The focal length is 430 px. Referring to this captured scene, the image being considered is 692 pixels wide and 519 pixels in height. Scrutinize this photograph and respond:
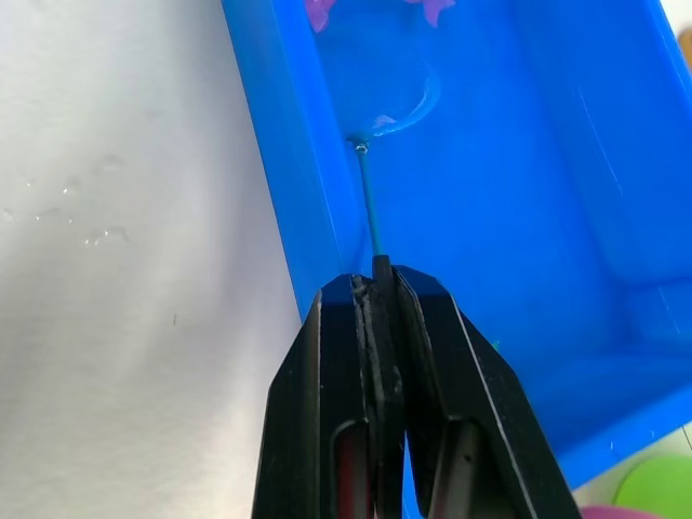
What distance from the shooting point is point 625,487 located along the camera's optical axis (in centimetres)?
21.1

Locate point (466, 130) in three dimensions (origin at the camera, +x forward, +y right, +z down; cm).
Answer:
(21.7, 6.2, -6.3)

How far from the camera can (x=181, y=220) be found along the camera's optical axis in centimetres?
17.1

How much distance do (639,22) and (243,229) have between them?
0.655 feet

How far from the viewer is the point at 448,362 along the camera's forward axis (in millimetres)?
63

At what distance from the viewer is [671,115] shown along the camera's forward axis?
18.9 centimetres

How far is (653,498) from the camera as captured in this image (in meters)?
0.196

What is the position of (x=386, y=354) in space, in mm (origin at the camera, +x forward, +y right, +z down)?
(69, 7, 16)

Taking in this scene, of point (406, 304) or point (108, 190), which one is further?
point (108, 190)

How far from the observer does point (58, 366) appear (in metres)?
0.145

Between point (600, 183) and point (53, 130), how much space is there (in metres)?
0.255

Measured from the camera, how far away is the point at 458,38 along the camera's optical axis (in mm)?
225

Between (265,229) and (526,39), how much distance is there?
0.181m

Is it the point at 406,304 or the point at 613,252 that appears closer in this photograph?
the point at 406,304

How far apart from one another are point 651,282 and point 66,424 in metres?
0.264

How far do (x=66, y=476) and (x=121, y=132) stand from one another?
0.127m

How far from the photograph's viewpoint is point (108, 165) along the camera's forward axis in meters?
0.165

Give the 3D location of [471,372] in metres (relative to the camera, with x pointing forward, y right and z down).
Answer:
(0.063, 0.019, 0.017)

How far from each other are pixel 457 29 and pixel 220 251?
0.171m

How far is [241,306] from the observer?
172mm

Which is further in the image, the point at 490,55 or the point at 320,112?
the point at 490,55

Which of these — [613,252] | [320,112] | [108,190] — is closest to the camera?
[320,112]

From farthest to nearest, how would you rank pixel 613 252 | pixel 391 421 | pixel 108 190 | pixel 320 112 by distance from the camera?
pixel 613 252 > pixel 108 190 > pixel 320 112 > pixel 391 421
